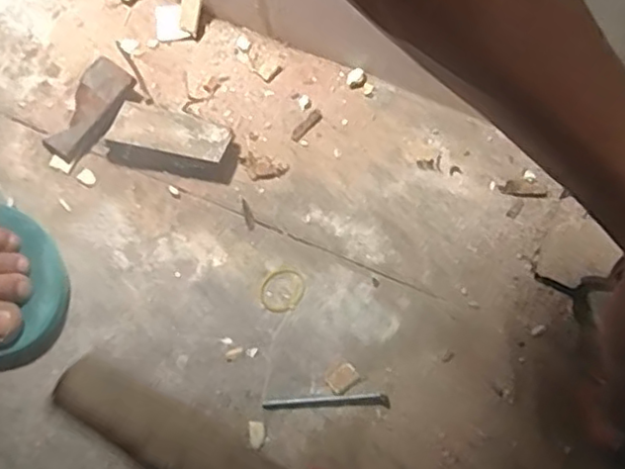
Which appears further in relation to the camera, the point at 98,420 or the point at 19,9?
the point at 19,9

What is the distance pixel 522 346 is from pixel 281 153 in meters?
0.213

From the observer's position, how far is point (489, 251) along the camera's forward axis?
43.5 centimetres

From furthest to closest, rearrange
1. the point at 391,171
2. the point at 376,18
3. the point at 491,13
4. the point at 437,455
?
the point at 391,171 > the point at 437,455 > the point at 376,18 > the point at 491,13

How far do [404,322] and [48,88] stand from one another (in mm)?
333

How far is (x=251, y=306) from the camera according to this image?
42.5 cm

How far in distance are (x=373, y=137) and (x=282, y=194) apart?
0.266ft

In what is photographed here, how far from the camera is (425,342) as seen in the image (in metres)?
0.410

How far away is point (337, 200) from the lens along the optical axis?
0.458 metres

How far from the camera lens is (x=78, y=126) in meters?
0.479

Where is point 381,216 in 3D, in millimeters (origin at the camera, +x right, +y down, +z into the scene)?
(48, -13, 452)

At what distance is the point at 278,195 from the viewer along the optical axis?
1.521 ft

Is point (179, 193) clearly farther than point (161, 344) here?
Yes

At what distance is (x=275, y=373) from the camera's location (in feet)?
1.331

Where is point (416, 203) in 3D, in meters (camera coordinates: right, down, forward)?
(0.073, -0.022, 0.454)

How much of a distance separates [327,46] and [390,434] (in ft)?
0.942

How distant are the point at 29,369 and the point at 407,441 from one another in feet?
0.795

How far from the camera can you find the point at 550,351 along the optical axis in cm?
40.5

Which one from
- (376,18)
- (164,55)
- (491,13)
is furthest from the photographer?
(164,55)

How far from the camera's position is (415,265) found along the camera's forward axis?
43.5 centimetres

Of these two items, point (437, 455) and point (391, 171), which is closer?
point (437, 455)

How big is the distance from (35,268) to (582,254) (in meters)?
0.360

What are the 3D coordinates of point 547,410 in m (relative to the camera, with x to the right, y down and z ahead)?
(0.141, 0.106, 0.389)
